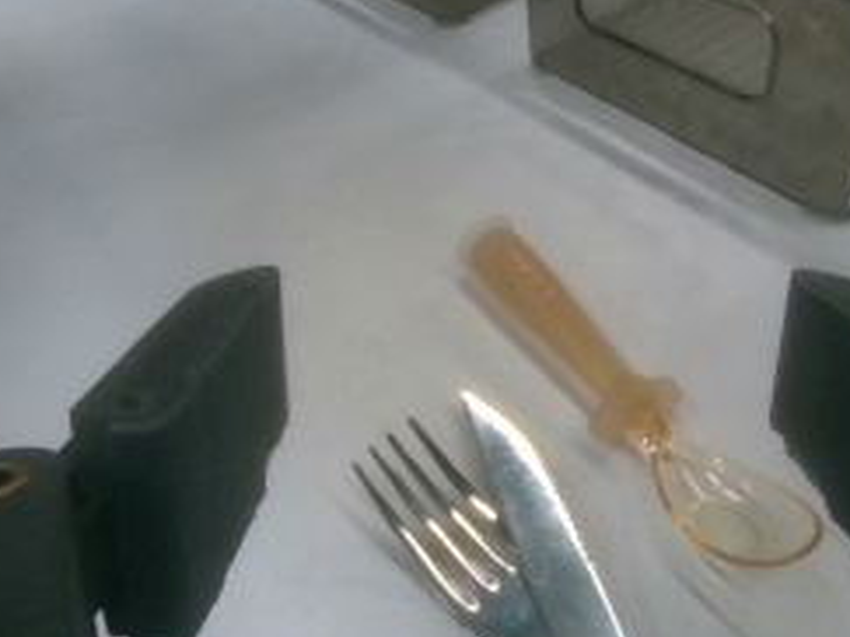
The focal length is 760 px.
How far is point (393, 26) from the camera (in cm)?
36.6
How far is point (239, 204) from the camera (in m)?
0.283
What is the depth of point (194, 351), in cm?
7.7
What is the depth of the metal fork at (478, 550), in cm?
17.7
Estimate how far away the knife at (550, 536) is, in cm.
17.8
